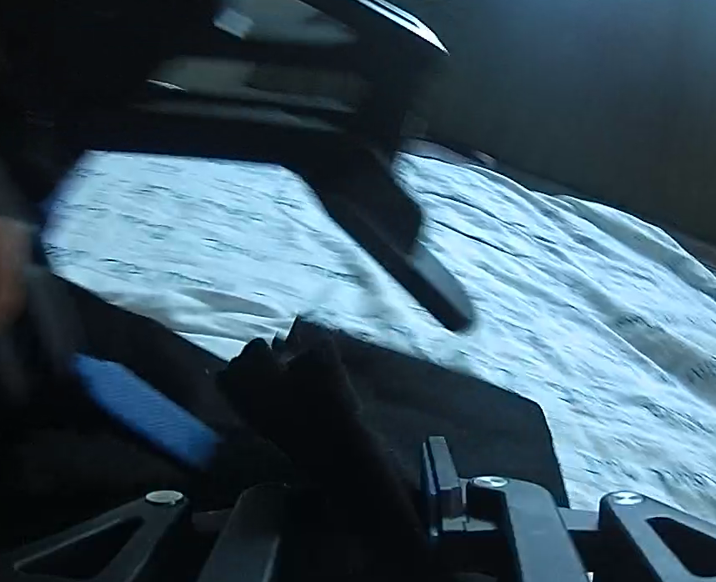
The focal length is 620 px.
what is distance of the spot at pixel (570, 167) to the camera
1.48 m
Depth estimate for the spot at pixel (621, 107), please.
1.43 m
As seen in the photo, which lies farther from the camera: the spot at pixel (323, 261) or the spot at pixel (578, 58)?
the spot at pixel (578, 58)
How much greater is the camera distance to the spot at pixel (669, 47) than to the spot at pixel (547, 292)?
0.88 m
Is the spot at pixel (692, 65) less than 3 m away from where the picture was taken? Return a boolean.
true
